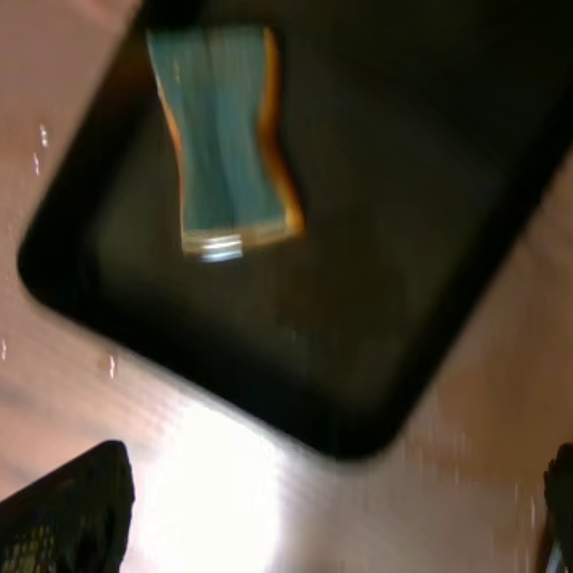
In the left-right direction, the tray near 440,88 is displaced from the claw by 4.9cm right.
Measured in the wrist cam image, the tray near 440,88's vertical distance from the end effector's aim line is 4.9cm up.
